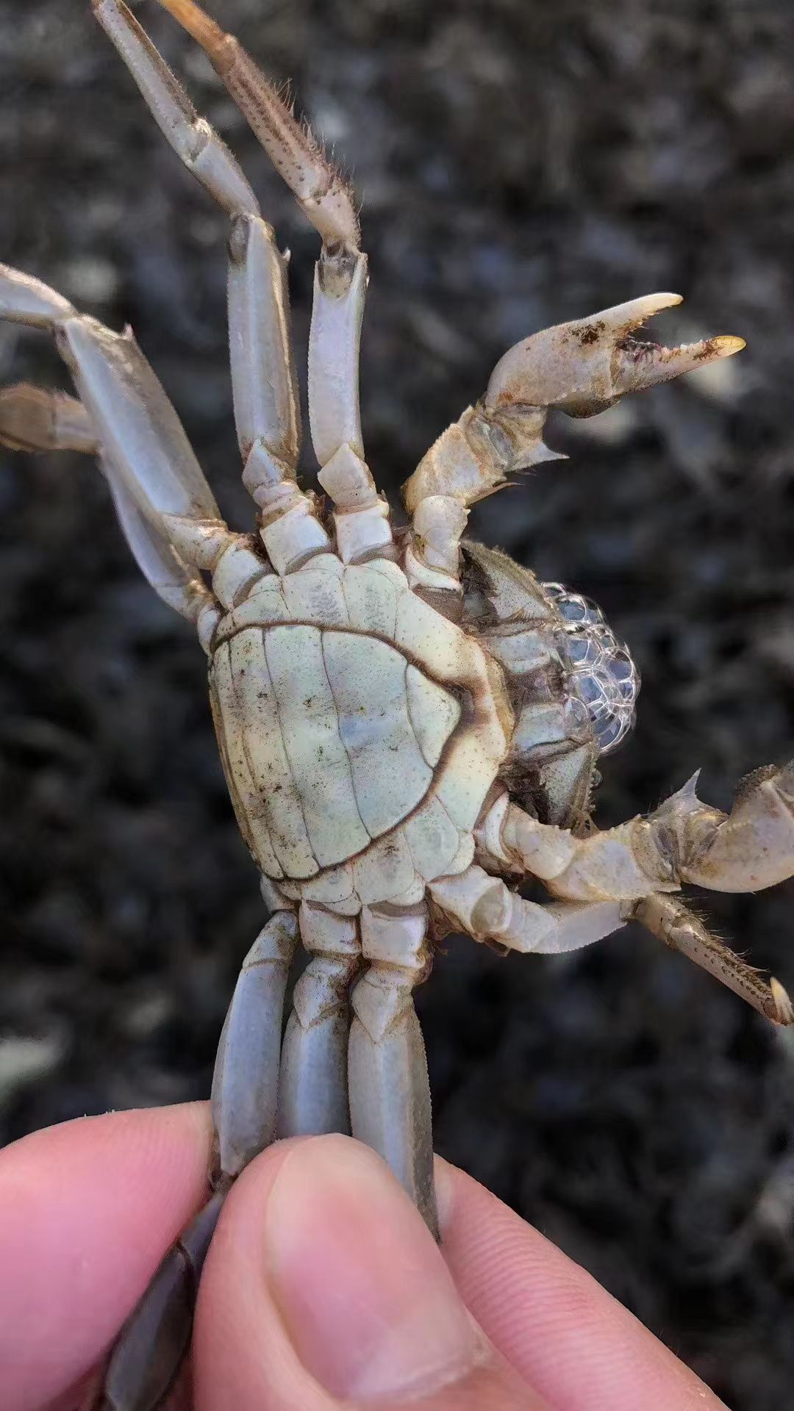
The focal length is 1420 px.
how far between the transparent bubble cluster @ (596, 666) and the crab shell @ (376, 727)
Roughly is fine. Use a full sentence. The distance of the transparent bubble cluster @ (596, 666) from the crab shell @ (376, 727) is about 15 mm.
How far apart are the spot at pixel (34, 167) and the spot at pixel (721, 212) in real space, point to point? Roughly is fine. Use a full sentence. The spot at pixel (34, 167) and the spot at pixel (721, 212) are 56 mm apart.
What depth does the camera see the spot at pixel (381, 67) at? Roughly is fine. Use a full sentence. The distance between the lens and the spot at pixel (381, 67) is 116 mm.
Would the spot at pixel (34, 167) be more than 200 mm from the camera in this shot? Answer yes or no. no
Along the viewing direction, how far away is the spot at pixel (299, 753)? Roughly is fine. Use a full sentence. The depth of the spot at pixel (299, 753) is 83 mm.
